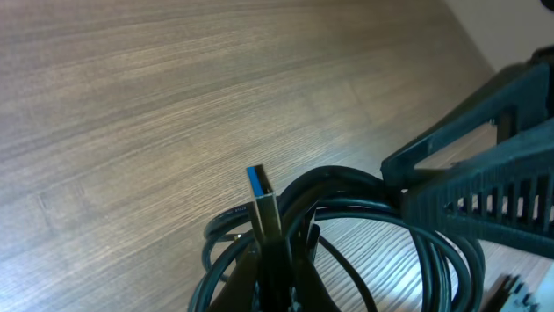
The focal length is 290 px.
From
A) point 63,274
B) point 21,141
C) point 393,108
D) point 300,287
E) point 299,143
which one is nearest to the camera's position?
point 300,287

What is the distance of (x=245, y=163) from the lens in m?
0.396

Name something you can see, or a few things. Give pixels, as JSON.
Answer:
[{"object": "USB plug", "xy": [261, 196]}]

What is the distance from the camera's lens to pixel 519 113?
128mm

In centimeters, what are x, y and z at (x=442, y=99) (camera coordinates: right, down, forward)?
(35.5, -12.1, 60.7)

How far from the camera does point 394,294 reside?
0.410 meters

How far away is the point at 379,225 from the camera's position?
0.441 metres

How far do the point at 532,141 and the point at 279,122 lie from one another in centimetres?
35.5

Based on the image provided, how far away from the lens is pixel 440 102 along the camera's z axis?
602mm

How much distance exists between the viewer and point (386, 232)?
1.449 ft

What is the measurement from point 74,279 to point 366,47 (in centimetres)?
59.2

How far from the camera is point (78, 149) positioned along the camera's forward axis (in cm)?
32.6

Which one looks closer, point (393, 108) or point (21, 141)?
point (21, 141)

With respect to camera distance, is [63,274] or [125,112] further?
[125,112]

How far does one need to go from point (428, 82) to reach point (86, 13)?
0.629 meters

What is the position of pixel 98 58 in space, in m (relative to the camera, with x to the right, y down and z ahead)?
(-0.234, -0.128, 0.371)

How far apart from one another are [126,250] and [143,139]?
0.133 meters

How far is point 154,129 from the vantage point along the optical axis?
36.6cm
